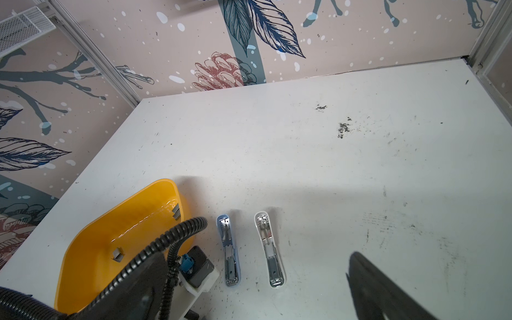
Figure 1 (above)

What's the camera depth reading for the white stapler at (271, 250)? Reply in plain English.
Roughly 31.4 centimetres from the viewpoint.

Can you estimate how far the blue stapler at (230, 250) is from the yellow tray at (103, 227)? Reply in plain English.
Roughly 29.7 centimetres.

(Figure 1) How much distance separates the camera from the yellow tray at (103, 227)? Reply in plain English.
Close to 40.7 centimetres.

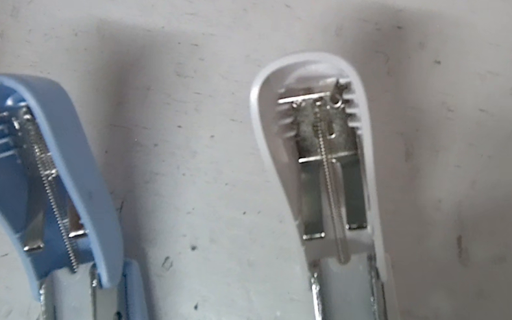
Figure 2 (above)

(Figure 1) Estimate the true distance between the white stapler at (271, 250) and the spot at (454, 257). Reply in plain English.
It comes to 25.8 centimetres.

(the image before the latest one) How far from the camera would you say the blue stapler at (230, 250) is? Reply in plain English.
The blue stapler at (230, 250) sits about 33.2 centimetres away.

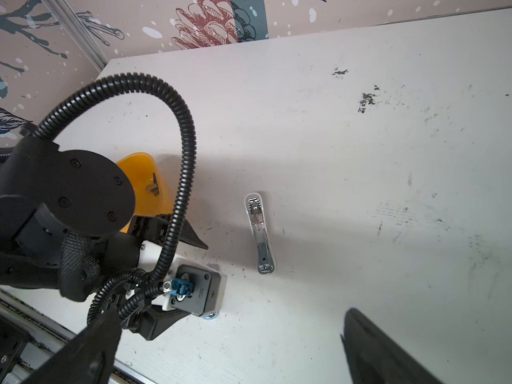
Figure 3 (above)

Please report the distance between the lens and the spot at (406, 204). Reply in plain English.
Maybe 33.6 centimetres.

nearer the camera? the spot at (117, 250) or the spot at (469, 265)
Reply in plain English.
The spot at (117, 250), I think.

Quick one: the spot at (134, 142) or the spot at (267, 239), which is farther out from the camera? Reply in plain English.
That's the spot at (134, 142).

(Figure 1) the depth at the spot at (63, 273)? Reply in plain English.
I'd say 34.2 centimetres.

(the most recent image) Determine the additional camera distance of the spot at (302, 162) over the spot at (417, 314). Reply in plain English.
That's about 12.3 centimetres.

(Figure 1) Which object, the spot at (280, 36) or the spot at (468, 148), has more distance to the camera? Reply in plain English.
The spot at (280, 36) is further.

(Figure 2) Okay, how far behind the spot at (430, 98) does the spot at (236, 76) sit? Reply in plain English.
Something like 2.2 centimetres.

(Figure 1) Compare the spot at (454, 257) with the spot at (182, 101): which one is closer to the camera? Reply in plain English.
Pretty sure it's the spot at (454, 257).

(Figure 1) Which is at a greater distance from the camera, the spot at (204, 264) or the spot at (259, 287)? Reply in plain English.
The farther one is the spot at (259, 287).

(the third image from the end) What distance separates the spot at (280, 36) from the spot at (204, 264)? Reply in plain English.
roughly 58.1 centimetres

